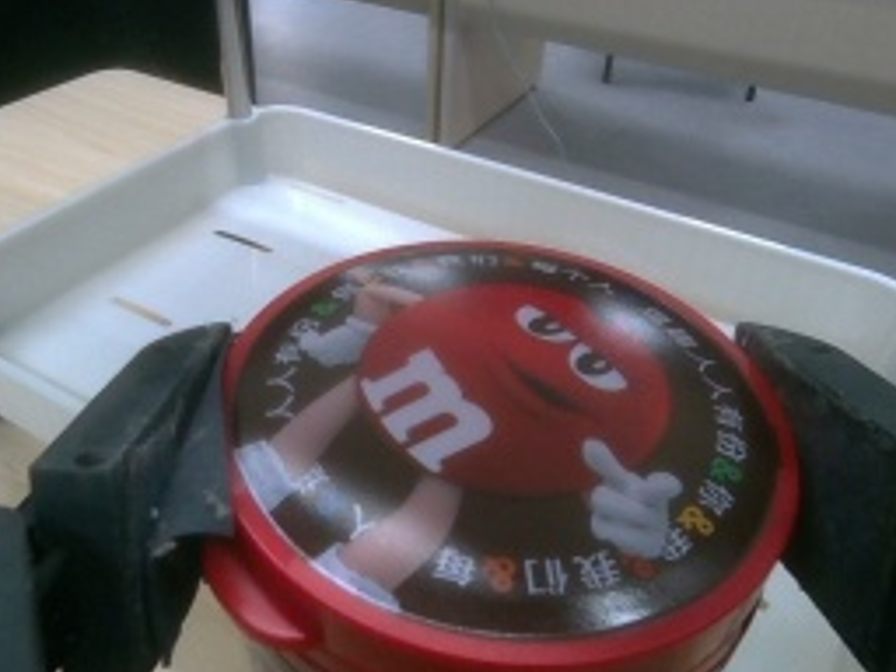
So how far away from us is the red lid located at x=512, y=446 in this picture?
Estimated at 7.8 cm.
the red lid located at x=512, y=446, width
It's about 5.8 cm across.
